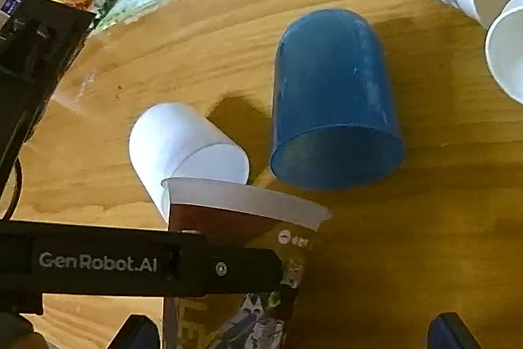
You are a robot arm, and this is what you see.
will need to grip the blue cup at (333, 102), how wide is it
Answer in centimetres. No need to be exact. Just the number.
6
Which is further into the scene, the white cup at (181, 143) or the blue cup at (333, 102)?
white cup
